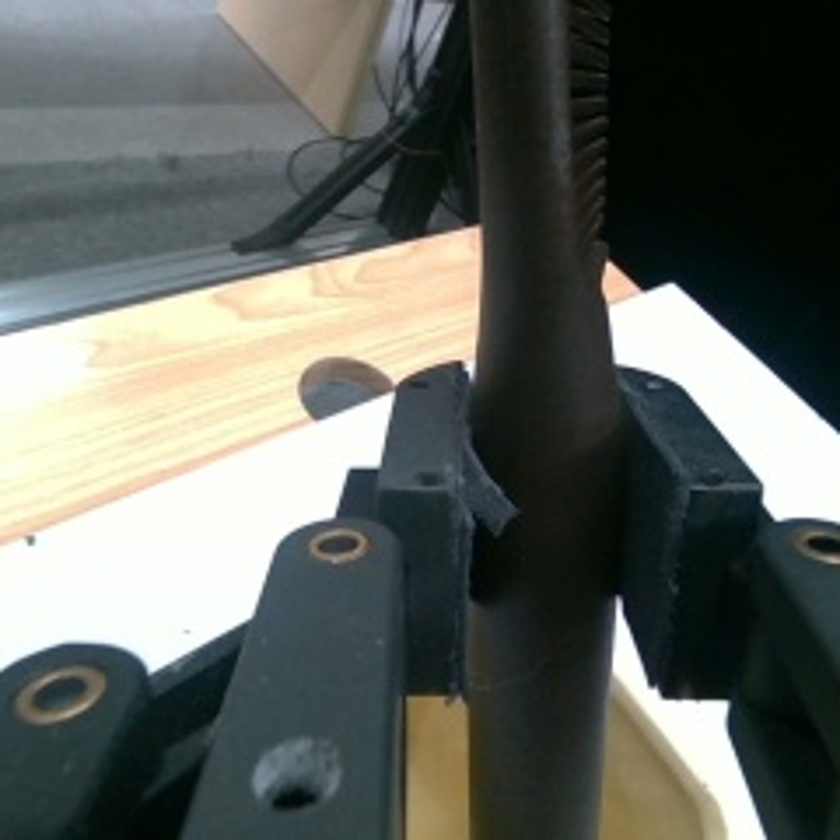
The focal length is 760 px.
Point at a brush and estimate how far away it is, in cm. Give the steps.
Position in the image: (547, 400)
Edge pixels: (470, 419), (624, 421)
Span in pixels = √((624 − 470)² + (421 − 419)²) = 154 px
Actual span ≈ 1.8 cm
Depth = focal length × actual span ÷ span in pixels = 760 × 1.8 ÷ 154 = 8.9 cm
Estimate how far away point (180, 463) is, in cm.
29.9
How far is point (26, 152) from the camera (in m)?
1.350
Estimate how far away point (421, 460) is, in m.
0.085
